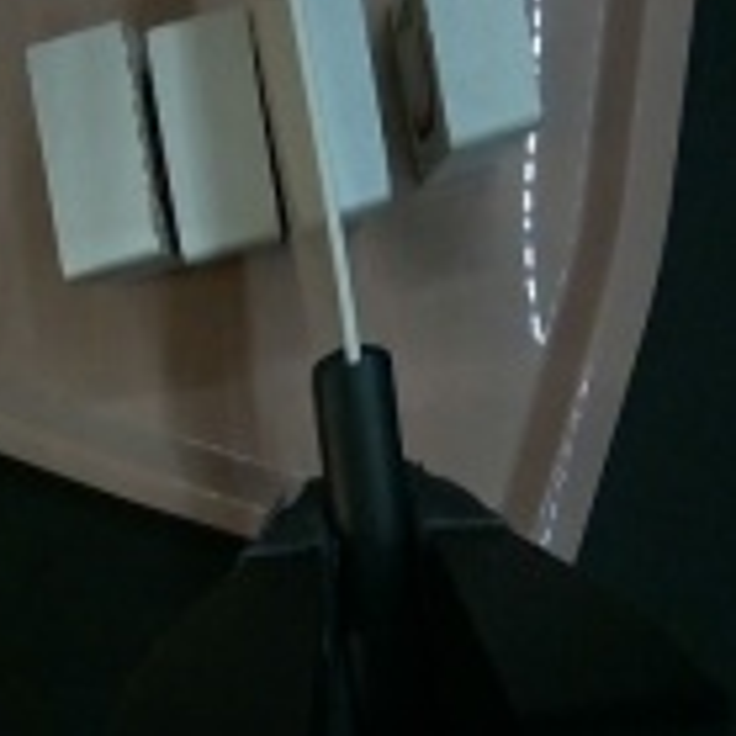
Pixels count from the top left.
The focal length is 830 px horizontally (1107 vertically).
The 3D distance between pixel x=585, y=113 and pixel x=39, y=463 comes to 16.7 cm.
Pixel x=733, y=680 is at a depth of 24.4 cm.
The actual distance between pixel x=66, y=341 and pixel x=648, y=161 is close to 16.4 cm.
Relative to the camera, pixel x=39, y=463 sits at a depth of 21.3 cm.
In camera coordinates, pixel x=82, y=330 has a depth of 22.3 cm.
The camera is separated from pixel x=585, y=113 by 24.2 cm.
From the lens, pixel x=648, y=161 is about 23.5 cm away.
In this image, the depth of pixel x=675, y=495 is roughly 24.5 cm.
